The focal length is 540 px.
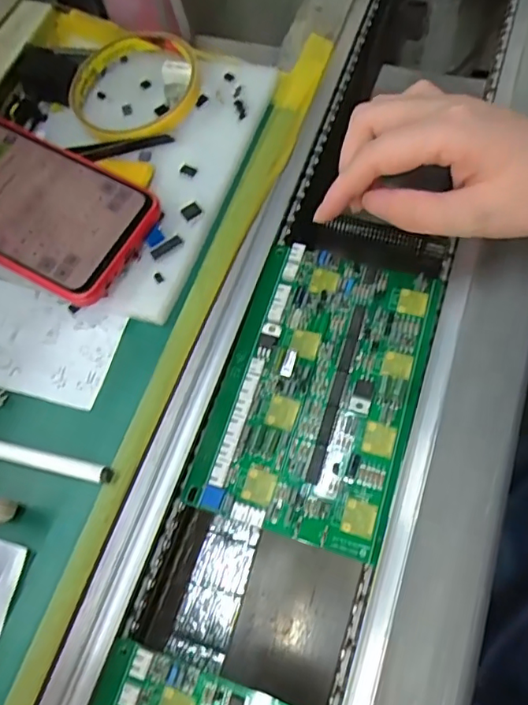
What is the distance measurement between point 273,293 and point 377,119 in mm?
102

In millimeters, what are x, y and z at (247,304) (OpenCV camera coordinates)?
(-9, -27, 303)

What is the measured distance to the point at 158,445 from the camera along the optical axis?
0.267 m

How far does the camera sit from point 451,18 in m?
0.554

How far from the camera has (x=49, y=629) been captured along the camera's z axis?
0.226 meters

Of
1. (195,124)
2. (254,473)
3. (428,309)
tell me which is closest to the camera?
(254,473)

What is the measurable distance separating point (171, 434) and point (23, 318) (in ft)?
0.373

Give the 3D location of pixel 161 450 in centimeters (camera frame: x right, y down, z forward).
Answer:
(-5.0, 4.8, 26.7)

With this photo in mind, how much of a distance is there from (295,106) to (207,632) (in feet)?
1.097

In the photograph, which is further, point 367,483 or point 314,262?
point 314,262

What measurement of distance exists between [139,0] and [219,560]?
1.389 ft

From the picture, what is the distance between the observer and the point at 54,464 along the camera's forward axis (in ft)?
0.856

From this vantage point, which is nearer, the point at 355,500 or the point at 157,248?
the point at 355,500

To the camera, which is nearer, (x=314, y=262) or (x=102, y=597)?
(x=102, y=597)

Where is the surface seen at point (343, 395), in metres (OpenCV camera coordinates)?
(0.041, 0.022, 0.279)

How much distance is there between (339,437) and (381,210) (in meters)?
0.113

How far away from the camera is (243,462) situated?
27.1cm

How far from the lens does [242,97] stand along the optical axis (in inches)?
13.24

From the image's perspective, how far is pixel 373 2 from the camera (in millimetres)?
397

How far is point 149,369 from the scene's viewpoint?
0.934 feet

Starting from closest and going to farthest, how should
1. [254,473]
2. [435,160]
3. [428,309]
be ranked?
[435,160]
[254,473]
[428,309]

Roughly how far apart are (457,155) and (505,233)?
4.4cm

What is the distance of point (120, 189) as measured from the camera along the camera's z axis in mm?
302
